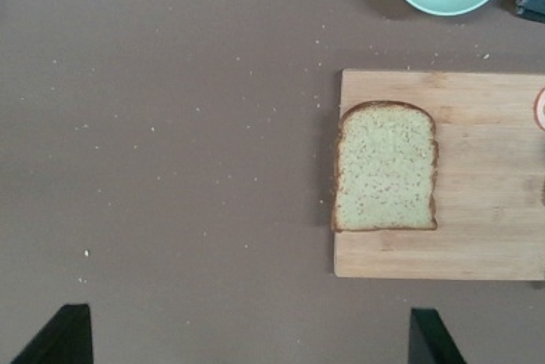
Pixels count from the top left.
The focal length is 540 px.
From the fingertips, the distance to the bread slice near (386, 163) comes to 43.5 centimeters.
